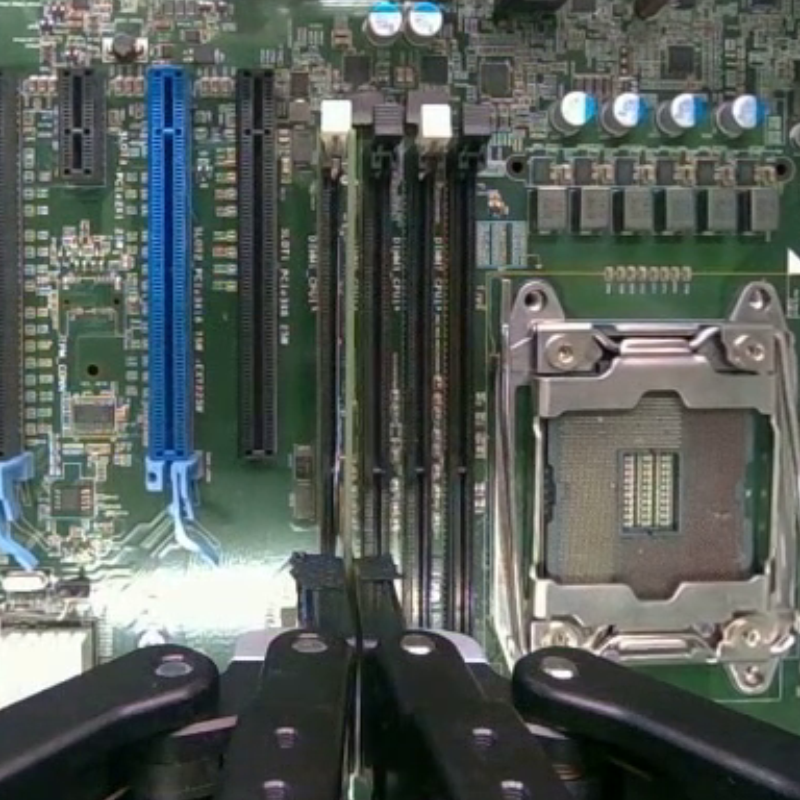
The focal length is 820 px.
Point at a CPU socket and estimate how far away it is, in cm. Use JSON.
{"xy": [651, 465], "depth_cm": 20.0}
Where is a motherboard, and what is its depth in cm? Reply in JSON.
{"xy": [503, 242], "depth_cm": 20.0}
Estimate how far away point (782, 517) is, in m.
0.202
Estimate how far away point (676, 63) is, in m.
0.201
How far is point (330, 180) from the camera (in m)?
0.197
